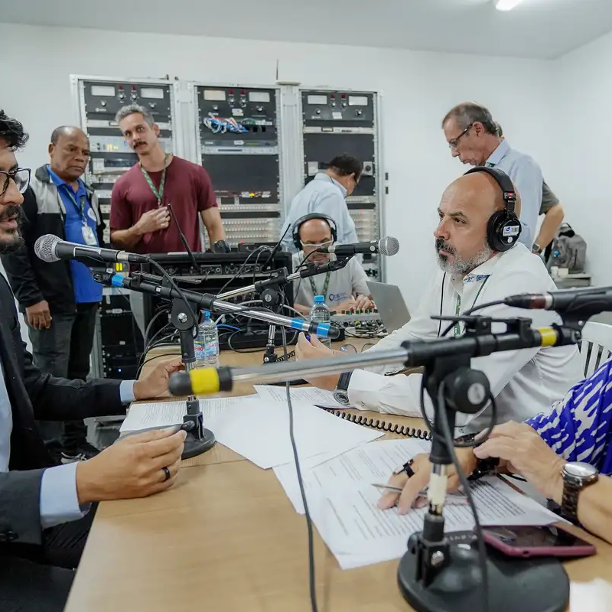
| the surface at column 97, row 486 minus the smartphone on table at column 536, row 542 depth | 0.128 m |
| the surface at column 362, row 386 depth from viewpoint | 1.161 m |
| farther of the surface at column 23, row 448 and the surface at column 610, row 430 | the surface at column 23, row 448 |
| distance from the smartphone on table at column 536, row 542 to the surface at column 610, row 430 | 0.279 m |
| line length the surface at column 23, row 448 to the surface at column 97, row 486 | 0.331 m |
